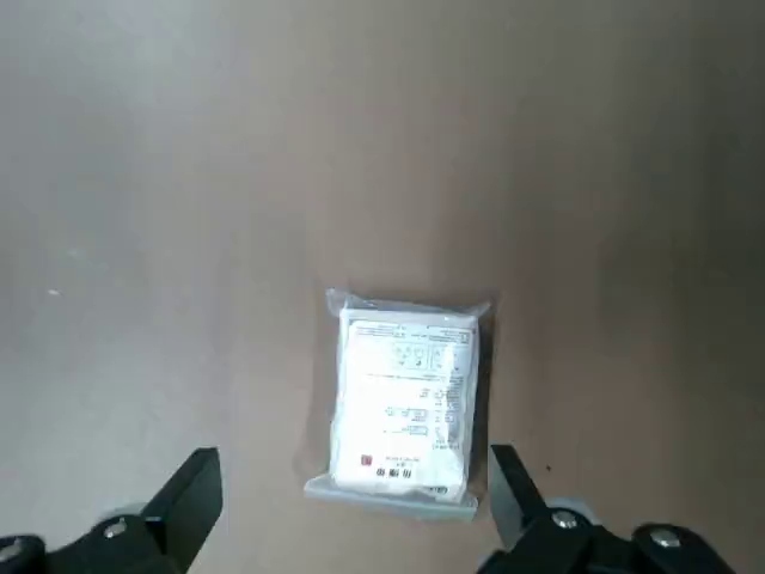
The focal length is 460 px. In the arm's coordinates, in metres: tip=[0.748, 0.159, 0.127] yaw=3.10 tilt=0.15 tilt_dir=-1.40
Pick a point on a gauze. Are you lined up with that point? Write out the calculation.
Gauze: pixel (405, 401)
Going straight down, the gripper lands at: (375, 393)
Error right in the picture ≈ 0.016 m
Error up in the picture ≈ -0.004 m
Picture right, in the arm's axes = (cos(yaw), sin(yaw)) = (cos(3.10), sin(3.10)) = (-0.999, 0.042)
Picture up, in the arm's axes = (-sin(yaw), cos(yaw)) = (-0.042, -0.999)
Move = error right × picture right + error up × picture up = 0.016 × (-0.999, 0.042) + (-0.004) × (-0.042, -0.999) = (-0.016, 0.005) m
Goal = tip + move = (0.748, 0.159) + (-0.016, 0.005) = (0.732, 0.164) m
Distance to move = √((-0.016)² + 0.005²) = 0.017 m
Lined up (within 0.02 m)? 0.017 < 0.02, so yes
